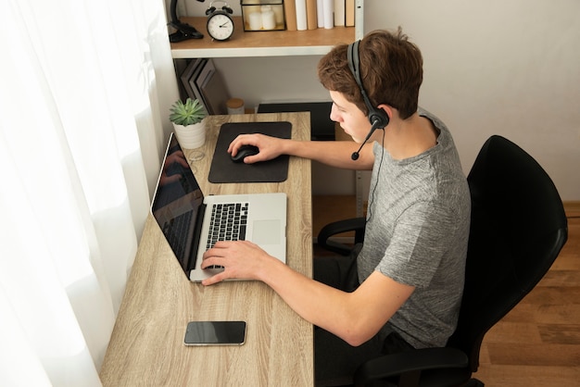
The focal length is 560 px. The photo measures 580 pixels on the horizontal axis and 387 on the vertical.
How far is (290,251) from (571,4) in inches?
60.5

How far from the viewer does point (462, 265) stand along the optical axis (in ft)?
4.61

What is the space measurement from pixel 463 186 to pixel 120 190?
844 millimetres

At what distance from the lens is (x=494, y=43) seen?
2258mm

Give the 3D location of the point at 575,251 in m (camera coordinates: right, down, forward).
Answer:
(1.30, 0.26, 2.55)

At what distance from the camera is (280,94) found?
2.43m

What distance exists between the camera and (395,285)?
4.15ft

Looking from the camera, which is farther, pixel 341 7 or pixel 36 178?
pixel 341 7

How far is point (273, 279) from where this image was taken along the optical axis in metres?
1.38

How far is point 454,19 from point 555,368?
1392mm

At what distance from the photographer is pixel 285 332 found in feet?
4.27

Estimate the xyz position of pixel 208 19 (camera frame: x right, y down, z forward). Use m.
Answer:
(-0.28, -0.61, 1.95)

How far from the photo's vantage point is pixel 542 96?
240 cm

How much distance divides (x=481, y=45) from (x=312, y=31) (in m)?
0.73

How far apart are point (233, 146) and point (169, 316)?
2.23ft

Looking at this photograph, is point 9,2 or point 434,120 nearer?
point 9,2

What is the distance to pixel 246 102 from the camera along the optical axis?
8.06 feet

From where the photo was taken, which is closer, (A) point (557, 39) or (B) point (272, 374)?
(B) point (272, 374)

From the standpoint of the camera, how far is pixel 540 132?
2516mm

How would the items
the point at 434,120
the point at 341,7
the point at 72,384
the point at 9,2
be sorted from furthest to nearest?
the point at 341,7, the point at 434,120, the point at 72,384, the point at 9,2

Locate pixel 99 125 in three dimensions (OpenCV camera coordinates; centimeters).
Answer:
(-44, -16, 130)

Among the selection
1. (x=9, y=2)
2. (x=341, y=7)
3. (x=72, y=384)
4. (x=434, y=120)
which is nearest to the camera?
(x=9, y=2)

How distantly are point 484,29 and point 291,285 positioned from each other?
1.45 m
